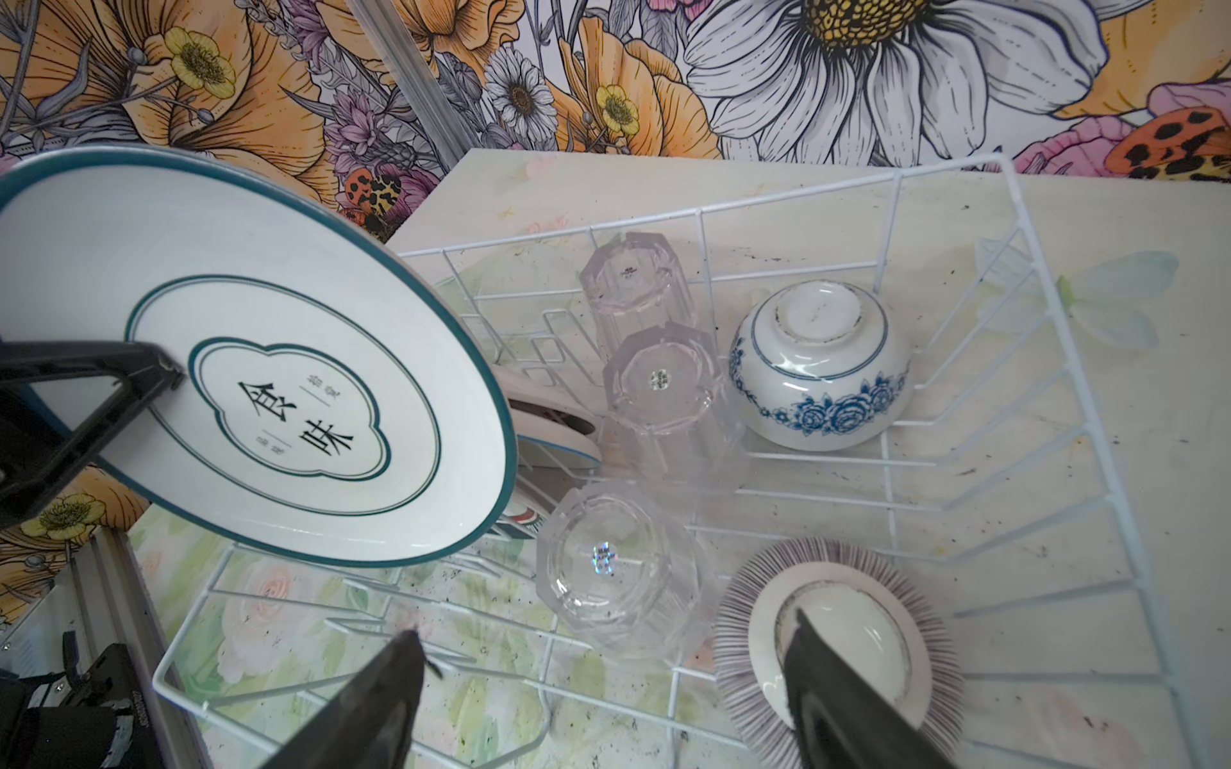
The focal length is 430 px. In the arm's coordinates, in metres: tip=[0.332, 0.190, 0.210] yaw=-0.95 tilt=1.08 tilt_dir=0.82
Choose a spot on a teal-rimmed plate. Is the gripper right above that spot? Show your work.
Teal-rimmed plate: pixel (267, 372)
Where the gripper would land: (717, 687)
Error right in the picture ≈ -0.132 m
Error up in the picture ≈ 0.096 m
Picture right, in the arm's axes = (cos(yaw), sin(yaw)) = (cos(-0.95), sin(-0.95)) = (0.582, -0.813)
Picture up, in the arm's axes = (-sin(yaw), cos(yaw)) = (0.813, 0.582)
Move = error right × picture right + error up × picture up = -0.132 × (0.582, -0.813) + 0.096 × (0.813, 0.582) = (0.001, 0.163) m
New position = tip + move = (0.332, 0.190) + (0.001, 0.163) = (0.333, 0.353) m
Distance to move = √(0.001² + 0.163²) = 0.163 m
Lined up (within 0.02 m)? 0.163 ≥ 0.02, so no
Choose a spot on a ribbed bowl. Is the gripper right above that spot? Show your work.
Ribbed bowl: pixel (866, 639)
Where the gripper would land: (717, 687)
Error right in the picture ≈ 0.071 m
Error up in the picture ≈ 0.011 m
Picture right, in the arm's axes = (cos(yaw), sin(yaw)) = (cos(-0.95), sin(-0.95)) = (0.582, -0.813)
Picture up, in the arm's axes = (-sin(yaw), cos(yaw)) = (0.813, 0.582)
Move = error right × picture right + error up × picture up = 0.071 × (0.582, -0.813) + 0.011 × (0.813, 0.582) = (0.050, -0.051) m
New position = tip + move = (0.332, 0.190) + (0.050, -0.051) = (0.382, 0.139) m
Distance to move = √(0.050² + (-0.051)²) = 0.071 m
Lined up (within 0.02 m)? 0.071 ≥ 0.02, so no
